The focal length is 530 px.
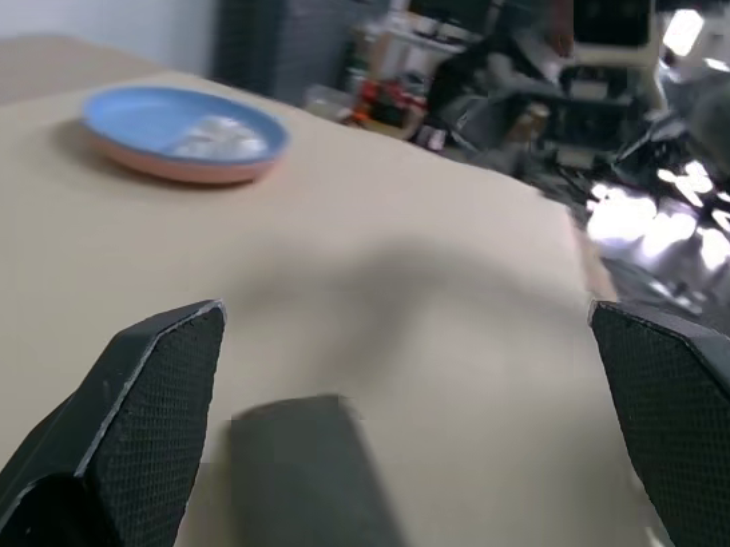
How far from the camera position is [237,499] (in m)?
0.195

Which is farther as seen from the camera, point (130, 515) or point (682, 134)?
point (682, 134)

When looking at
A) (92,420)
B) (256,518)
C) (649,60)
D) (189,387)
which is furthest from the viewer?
(649,60)

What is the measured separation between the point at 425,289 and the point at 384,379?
116 millimetres

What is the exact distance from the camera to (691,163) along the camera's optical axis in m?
0.355

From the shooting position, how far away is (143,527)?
0.217ft

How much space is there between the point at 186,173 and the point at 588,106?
307mm

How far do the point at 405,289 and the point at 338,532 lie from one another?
236 millimetres

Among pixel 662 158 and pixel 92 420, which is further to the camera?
pixel 662 158

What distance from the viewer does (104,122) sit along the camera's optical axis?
0.482m

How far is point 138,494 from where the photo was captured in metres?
0.065

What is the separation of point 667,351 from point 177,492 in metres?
0.076

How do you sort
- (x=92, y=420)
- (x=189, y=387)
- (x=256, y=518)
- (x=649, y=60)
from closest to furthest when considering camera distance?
(x=92, y=420) → (x=189, y=387) → (x=256, y=518) → (x=649, y=60)

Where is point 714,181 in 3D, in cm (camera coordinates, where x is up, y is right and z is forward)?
(6.1, 23.2, 34.7)

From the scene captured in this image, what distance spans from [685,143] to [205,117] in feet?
1.501

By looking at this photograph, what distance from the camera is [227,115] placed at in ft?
1.895

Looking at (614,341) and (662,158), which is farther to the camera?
(662,158)

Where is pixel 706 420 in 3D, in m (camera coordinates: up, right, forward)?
(-0.019, 0.045, 0.069)

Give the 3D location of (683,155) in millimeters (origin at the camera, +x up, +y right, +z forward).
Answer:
(78, 210, 344)

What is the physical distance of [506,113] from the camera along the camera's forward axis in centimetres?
30.9

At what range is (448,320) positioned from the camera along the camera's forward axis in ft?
1.218

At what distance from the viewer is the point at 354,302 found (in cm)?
36.2

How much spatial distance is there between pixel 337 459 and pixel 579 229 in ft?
1.649
